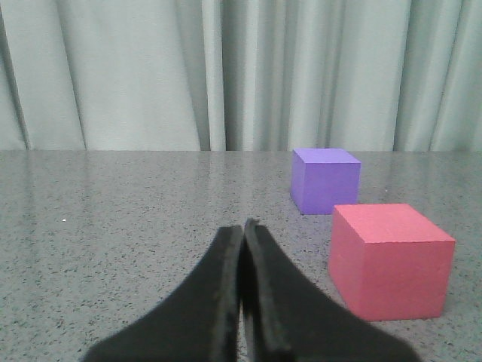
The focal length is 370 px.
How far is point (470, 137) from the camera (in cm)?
69.7
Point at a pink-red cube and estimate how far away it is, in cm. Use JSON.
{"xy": [392, 259], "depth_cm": 23.5}
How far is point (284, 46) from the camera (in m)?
0.647
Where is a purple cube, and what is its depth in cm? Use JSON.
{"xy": [324, 179], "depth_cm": 39.7}
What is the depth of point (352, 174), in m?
0.398
